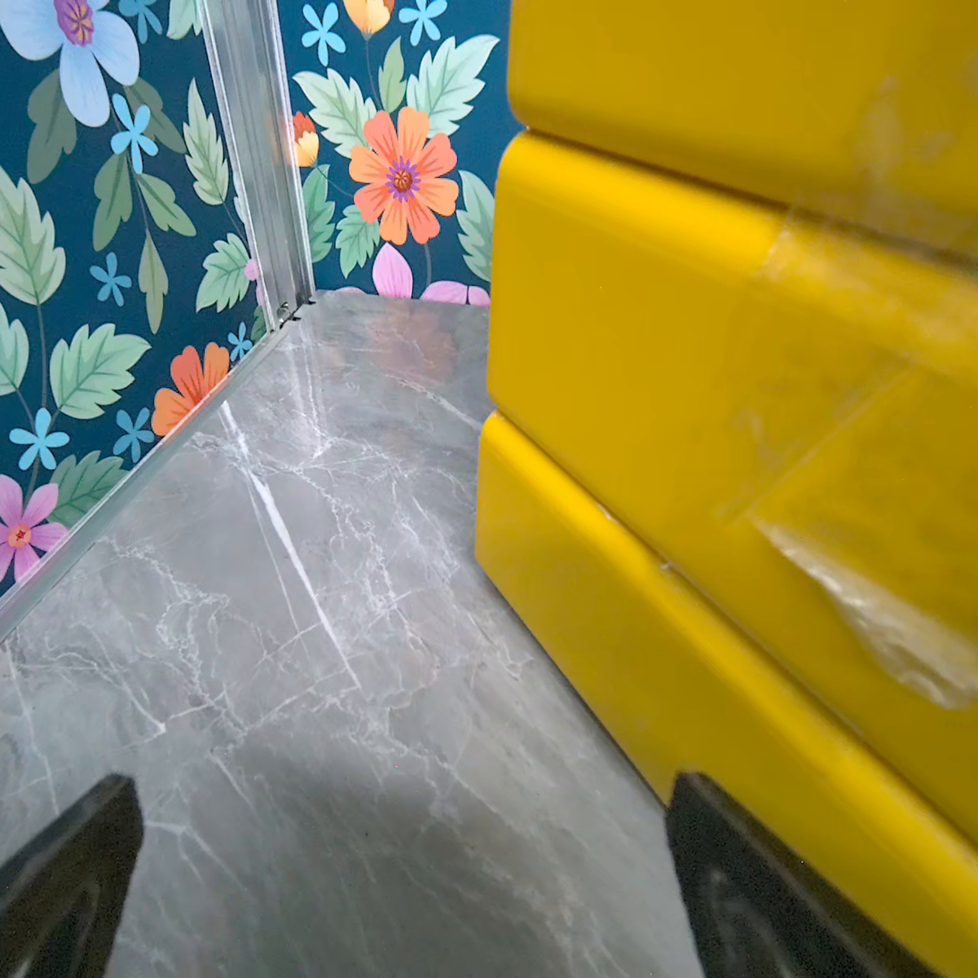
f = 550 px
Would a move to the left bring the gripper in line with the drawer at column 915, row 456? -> No.
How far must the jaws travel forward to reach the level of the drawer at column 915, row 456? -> 0.010 meters.
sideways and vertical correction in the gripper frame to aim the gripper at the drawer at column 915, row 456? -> Right: 0.072 meters, up: 0.057 meters.
